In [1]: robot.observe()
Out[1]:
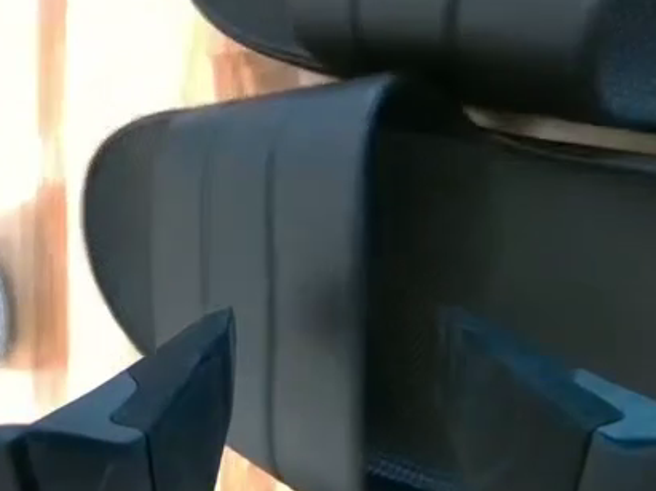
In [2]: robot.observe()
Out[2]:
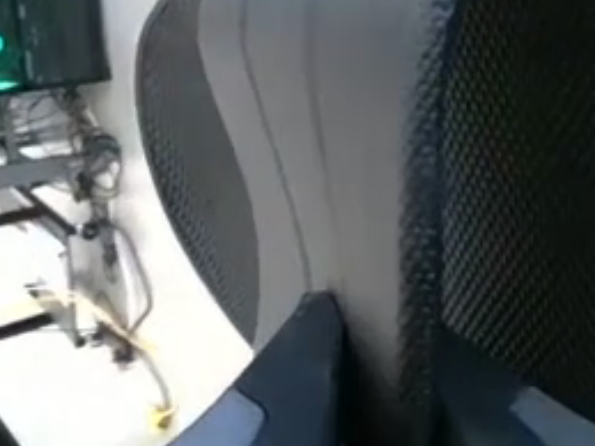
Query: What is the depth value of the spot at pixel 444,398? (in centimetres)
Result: The distance from the camera to the spot at pixel 444,398 is 7.2 cm.
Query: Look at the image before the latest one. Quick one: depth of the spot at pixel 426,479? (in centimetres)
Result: Along the camera's viewing axis, the spot at pixel 426,479 is 14.0 cm out.
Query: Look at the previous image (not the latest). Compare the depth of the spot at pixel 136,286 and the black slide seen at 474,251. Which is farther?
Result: For the spot at pixel 136,286 versus the black slide seen at 474,251, the deeper object is the spot at pixel 136,286.
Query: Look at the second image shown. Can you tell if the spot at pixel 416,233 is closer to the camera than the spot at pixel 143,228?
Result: Yes
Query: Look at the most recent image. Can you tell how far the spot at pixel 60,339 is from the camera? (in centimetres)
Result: The camera depth at the spot at pixel 60,339 is 326.8 cm.
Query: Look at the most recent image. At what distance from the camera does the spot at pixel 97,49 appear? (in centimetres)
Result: The spot at pixel 97,49 appears at a camera distance of 251.6 cm.
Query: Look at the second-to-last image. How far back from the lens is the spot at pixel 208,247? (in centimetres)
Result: The camera depth at the spot at pixel 208,247 is 13.8 cm.
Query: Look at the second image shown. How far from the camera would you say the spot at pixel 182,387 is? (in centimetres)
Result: In camera coordinates, the spot at pixel 182,387 has a depth of 276.3 cm.
